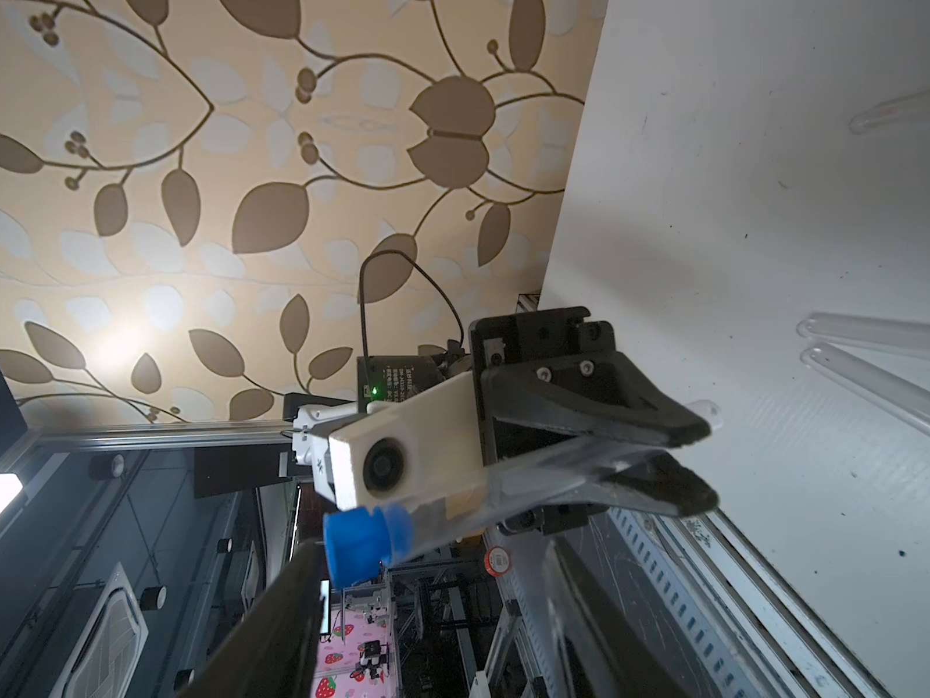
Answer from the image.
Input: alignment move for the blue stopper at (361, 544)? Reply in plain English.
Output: To line the gripper up with the blue stopper at (361, 544), it should move 0.016 meters to the left and 0.004 meters up.
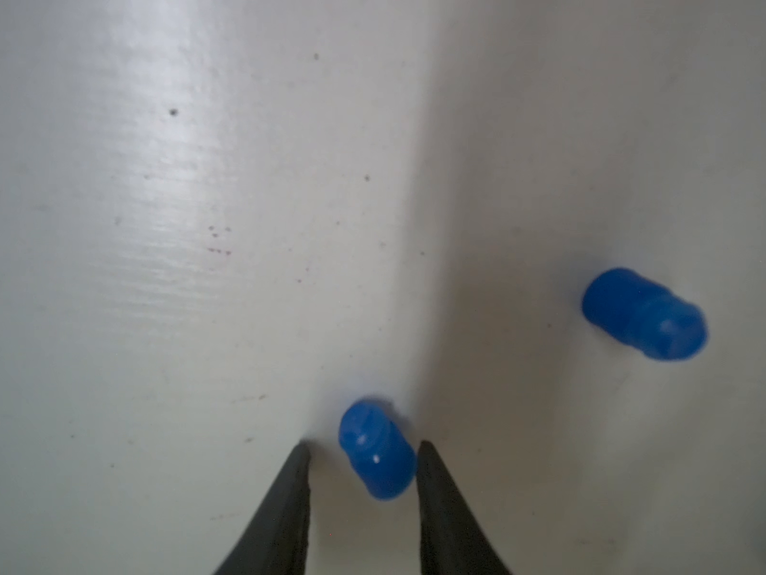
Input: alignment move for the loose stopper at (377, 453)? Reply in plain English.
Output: To line the gripper up with the loose stopper at (377, 453), it should move 0.005 meters to the right and 0.020 meters up.
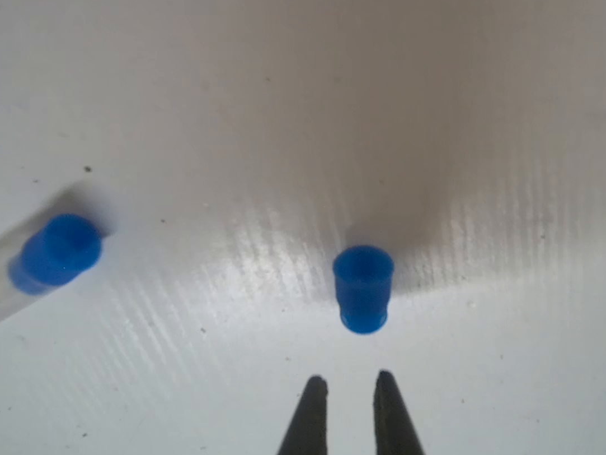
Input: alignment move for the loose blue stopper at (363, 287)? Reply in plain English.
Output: To line the gripper up with the loose blue stopper at (363, 287), it should move 0.005 meters to the right and 0.015 meters up.
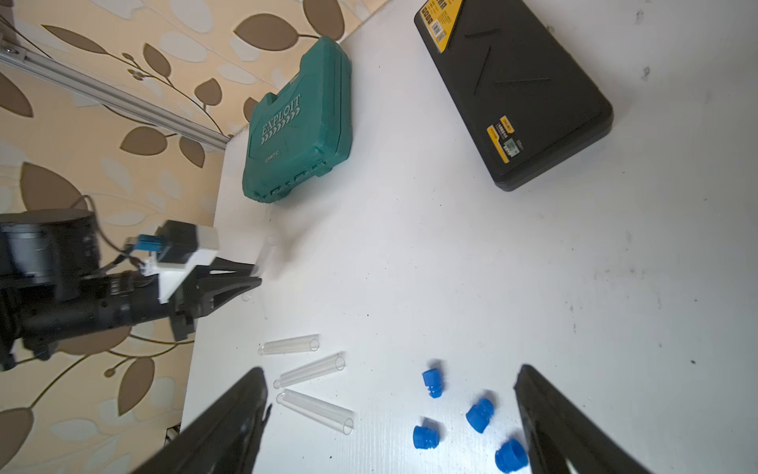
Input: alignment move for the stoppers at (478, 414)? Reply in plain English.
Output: To line the gripper up with the stoppers at (478, 414), it should move 0.073 meters to the right and 0.130 meters down.
